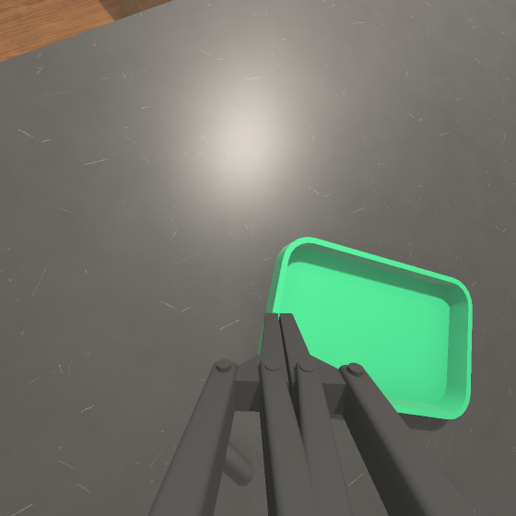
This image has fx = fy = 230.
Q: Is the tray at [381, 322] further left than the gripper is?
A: Nope
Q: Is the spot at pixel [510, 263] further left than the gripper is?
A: Nope
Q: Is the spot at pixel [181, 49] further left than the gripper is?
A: Yep
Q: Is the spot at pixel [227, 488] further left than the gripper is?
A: Yep
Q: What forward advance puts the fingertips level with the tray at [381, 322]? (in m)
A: 0.151
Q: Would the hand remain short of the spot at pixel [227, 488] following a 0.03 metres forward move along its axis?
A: Yep
